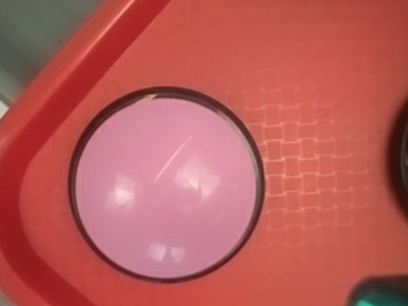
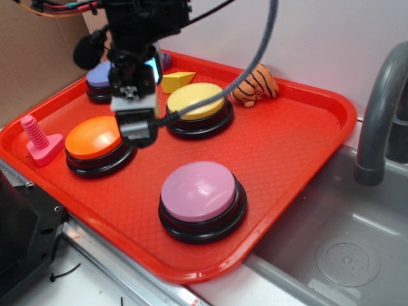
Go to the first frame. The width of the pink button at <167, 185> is 7.4cm.
